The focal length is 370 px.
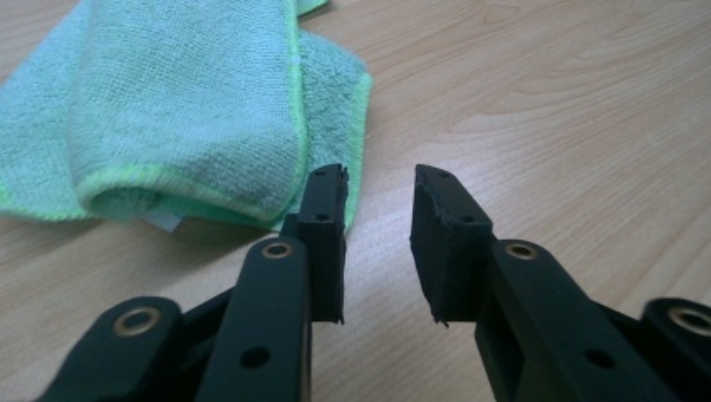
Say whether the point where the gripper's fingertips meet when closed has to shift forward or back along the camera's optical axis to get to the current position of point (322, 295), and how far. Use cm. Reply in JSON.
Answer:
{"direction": "back", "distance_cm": 2.8}

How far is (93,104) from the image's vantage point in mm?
123

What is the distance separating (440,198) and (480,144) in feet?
0.336

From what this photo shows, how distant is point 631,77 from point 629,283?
0.429ft

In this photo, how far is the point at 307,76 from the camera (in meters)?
0.156

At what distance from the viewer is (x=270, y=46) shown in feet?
0.499

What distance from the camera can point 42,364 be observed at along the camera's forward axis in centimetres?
12.1

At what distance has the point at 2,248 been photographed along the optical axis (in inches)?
5.37

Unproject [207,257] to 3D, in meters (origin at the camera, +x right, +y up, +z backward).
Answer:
(-0.058, -0.022, -0.142)

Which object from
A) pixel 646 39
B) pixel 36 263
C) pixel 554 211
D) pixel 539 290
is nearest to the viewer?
pixel 539 290

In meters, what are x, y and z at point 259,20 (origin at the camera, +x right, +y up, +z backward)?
(-0.042, 0.078, -0.156)

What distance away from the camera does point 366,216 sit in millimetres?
156

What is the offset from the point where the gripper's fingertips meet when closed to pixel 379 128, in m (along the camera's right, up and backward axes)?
(0.002, 0.038, -0.066)

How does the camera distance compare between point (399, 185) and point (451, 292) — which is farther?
point (399, 185)

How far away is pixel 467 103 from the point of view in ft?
0.626

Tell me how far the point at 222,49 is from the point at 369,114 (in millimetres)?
73

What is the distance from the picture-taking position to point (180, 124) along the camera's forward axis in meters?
0.123

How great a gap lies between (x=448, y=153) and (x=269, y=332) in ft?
0.457

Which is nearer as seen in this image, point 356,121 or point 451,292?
point 451,292

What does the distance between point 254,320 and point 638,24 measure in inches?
11.84

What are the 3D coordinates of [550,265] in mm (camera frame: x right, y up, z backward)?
(38, -13, -71)

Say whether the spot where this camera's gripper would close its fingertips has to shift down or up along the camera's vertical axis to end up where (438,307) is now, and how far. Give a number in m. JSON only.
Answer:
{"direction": "down", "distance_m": 0.023}

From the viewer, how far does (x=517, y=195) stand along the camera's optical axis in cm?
16.8

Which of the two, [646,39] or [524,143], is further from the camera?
[646,39]

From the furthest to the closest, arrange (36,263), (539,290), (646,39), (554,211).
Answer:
1. (646,39)
2. (554,211)
3. (36,263)
4. (539,290)

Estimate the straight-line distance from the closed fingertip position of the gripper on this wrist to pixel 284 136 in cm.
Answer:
5.0

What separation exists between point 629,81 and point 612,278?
0.128 m
